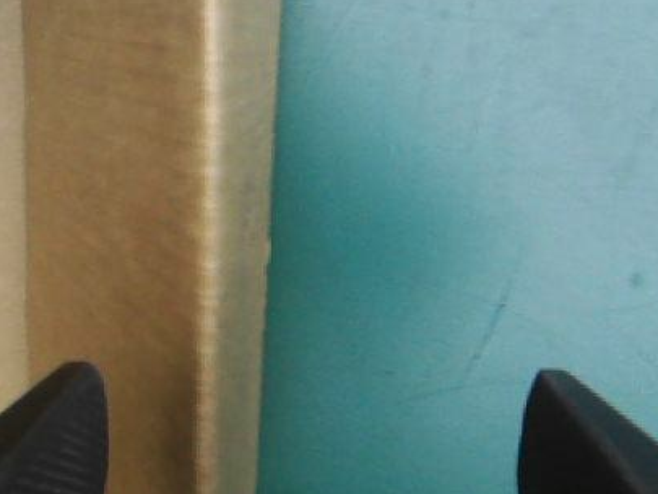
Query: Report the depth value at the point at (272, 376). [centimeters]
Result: 23.1 centimeters.
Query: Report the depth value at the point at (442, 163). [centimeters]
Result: 22.0 centimeters.
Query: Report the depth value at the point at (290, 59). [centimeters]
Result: 21.6 centimeters.
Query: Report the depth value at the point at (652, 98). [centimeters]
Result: 21.7 centimeters.
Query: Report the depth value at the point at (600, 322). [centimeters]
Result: 22.7 centimeters.
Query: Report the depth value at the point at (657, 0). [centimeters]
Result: 21.3 centimeters.
